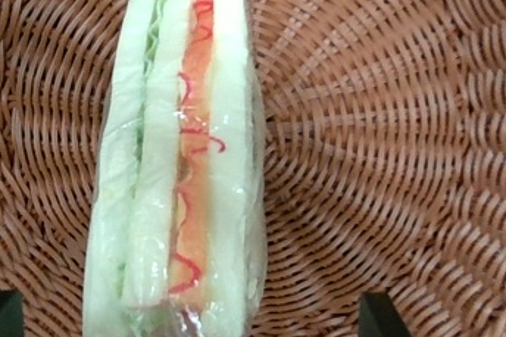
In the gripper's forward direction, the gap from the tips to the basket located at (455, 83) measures 0.10 m.
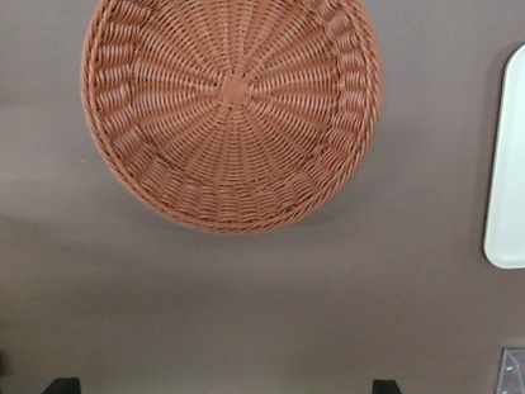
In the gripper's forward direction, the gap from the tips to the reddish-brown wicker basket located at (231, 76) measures 0.38 m.
